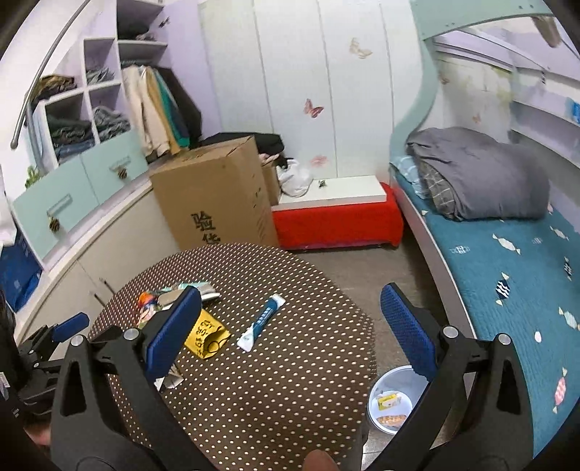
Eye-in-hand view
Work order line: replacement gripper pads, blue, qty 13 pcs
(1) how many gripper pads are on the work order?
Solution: 13 pcs
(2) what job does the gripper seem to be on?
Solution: probably clearing items off the table
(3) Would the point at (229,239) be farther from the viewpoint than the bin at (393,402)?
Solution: Yes
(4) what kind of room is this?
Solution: It's a bedroom with a bed, shelves of clothes and a table.
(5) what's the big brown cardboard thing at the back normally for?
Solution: It's a box for storing or moving things.
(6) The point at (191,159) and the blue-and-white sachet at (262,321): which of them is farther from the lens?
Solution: The point at (191,159)
